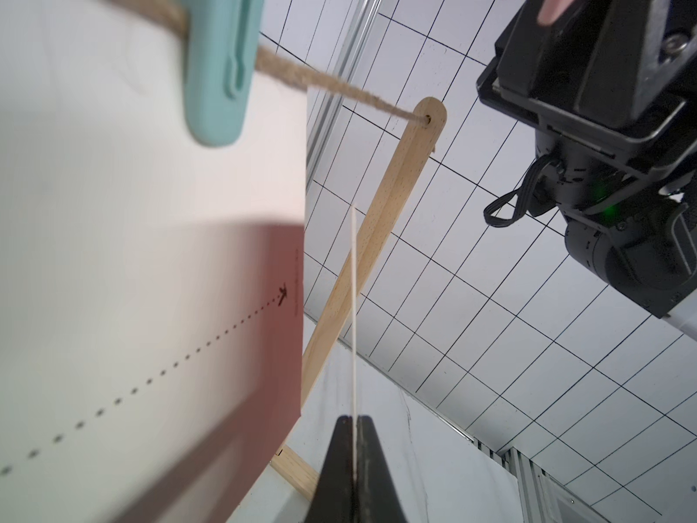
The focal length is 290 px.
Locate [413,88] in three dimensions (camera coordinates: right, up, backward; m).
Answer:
(0.122, 0.303, -0.549)

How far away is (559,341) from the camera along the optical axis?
561 millimetres

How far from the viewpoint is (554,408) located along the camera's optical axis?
59.4 centimetres

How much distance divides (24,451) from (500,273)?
0.63 meters

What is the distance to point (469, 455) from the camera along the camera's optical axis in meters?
0.58

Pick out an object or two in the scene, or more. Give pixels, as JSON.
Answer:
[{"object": "edge-on postcard", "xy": [353, 316]}]

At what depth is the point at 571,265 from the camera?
0.52m

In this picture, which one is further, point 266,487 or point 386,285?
point 386,285

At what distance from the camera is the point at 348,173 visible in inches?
25.04

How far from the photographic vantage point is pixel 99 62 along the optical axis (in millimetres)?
46

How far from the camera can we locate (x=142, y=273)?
0.06 meters

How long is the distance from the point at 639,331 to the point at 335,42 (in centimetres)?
71.6

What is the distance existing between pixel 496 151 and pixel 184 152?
1.882ft

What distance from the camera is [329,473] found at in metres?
0.07

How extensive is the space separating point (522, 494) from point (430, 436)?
7.89 inches

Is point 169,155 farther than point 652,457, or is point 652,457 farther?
point 652,457

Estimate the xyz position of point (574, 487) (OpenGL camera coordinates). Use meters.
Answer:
(0.477, -0.447, -0.619)

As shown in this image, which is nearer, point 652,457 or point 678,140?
point 678,140
